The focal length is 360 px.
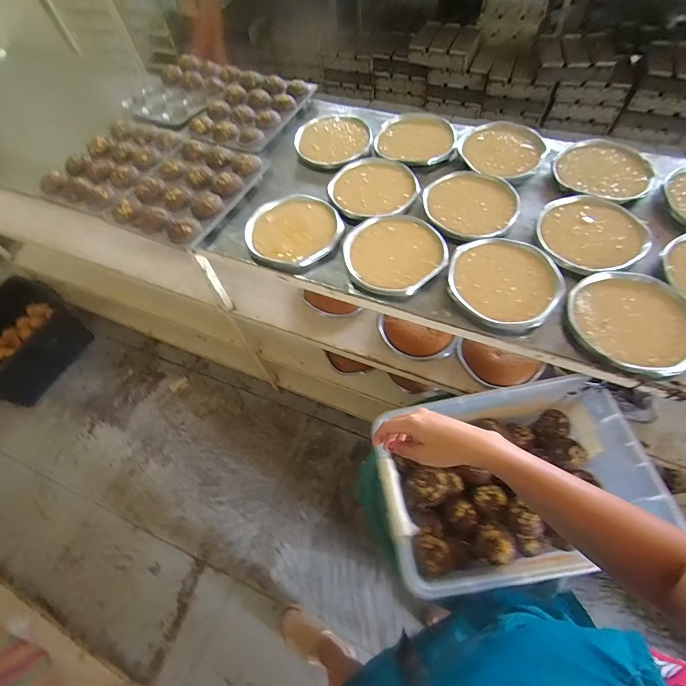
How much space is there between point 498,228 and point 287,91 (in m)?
0.75

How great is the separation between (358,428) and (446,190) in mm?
955

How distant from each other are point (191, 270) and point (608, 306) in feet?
3.53

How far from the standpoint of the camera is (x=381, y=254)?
0.74m

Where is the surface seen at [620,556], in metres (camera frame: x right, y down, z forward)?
(0.278, 0.214, 0.366)

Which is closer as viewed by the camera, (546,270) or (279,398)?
(546,270)

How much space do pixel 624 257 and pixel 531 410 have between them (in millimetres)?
346

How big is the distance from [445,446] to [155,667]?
4.225ft

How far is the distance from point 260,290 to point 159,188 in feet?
1.10

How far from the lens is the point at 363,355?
3.039 ft

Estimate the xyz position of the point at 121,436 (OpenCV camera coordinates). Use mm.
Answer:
(-915, 384, 1504)

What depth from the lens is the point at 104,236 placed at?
1.17m

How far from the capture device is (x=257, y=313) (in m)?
1.02

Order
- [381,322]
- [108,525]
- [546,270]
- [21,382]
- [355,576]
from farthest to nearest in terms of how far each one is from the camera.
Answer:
[21,382], [108,525], [355,576], [381,322], [546,270]

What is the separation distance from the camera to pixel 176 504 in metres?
1.36

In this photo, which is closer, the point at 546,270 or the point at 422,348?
the point at 546,270

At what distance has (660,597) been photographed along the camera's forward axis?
0.35 meters

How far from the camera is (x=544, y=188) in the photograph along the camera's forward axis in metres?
0.83

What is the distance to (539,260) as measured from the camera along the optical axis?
27.58 inches

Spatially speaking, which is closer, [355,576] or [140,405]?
[355,576]

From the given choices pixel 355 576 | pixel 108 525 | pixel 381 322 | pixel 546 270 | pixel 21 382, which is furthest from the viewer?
pixel 21 382

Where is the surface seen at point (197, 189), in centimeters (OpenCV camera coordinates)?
(-34.7, -36.5, 87.0)

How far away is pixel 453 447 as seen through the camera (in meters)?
0.44
